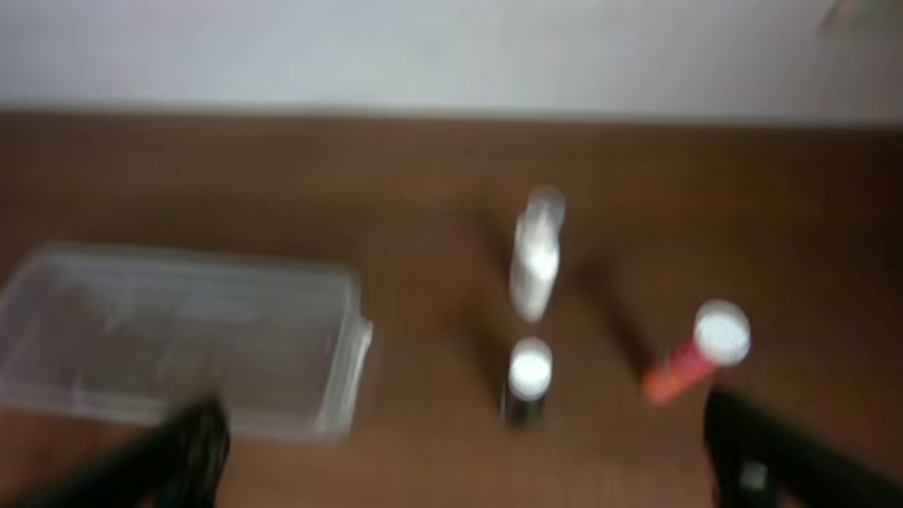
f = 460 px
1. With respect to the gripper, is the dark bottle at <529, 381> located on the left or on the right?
right
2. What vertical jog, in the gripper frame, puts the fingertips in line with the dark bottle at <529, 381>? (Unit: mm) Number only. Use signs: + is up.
-147
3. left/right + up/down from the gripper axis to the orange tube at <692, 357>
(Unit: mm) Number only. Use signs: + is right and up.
(176, -136)
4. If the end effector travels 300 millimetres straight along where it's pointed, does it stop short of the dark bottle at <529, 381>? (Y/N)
N.
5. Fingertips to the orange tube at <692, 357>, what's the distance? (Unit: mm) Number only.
298
